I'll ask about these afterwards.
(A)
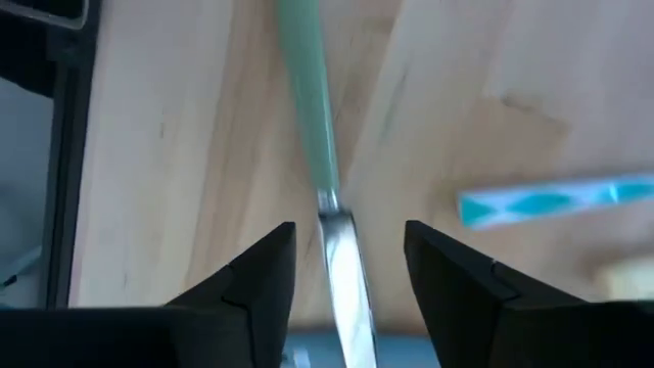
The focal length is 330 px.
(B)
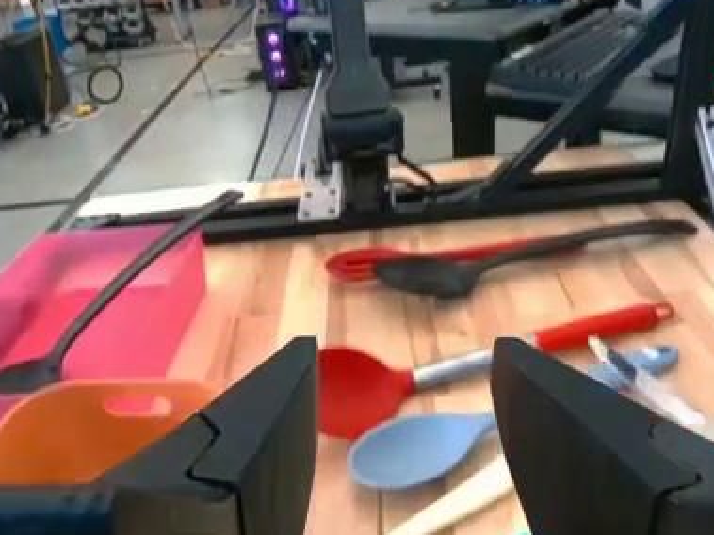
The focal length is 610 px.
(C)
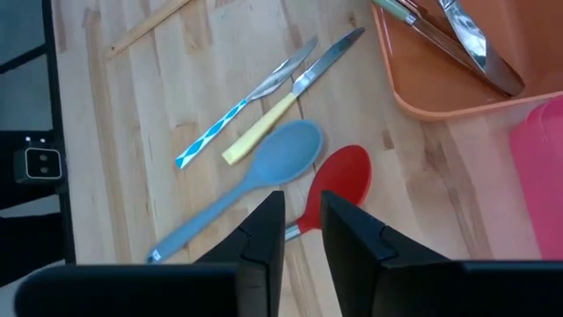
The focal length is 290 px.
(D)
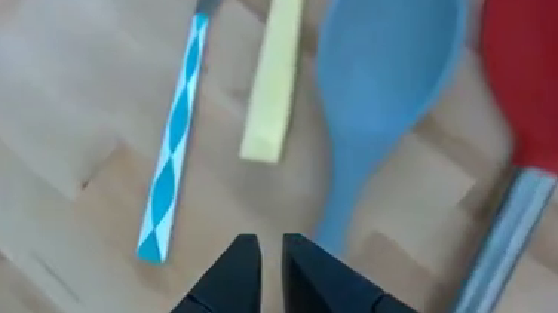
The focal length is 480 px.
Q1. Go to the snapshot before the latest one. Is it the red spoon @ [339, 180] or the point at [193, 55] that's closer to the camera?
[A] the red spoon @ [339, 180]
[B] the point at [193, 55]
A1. A

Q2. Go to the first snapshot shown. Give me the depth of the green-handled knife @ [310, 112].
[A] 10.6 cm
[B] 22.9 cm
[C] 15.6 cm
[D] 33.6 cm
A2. C

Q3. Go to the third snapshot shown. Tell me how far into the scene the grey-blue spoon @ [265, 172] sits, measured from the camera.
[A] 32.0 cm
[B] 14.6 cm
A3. A

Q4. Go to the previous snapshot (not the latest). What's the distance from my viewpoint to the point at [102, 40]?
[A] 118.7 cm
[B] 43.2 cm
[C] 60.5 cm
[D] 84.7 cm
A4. B

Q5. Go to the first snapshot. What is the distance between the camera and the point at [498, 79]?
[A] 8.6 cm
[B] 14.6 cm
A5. B

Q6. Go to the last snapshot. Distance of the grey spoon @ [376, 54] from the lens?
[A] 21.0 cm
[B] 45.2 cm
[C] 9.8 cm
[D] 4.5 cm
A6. A

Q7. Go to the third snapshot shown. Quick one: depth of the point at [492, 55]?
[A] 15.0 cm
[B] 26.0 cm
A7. B

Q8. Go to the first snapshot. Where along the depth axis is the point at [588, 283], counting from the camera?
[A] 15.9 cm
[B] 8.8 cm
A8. A

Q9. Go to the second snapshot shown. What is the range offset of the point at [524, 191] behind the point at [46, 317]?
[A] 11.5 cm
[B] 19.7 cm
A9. A

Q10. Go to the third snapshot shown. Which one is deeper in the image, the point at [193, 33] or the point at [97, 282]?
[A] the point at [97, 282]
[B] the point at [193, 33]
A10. B

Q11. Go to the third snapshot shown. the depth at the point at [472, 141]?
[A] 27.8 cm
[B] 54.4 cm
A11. A

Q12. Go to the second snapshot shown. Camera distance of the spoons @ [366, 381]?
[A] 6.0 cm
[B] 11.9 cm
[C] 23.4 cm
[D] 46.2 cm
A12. D

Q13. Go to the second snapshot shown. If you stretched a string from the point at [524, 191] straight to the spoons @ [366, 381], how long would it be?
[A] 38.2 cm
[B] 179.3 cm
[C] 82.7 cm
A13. A

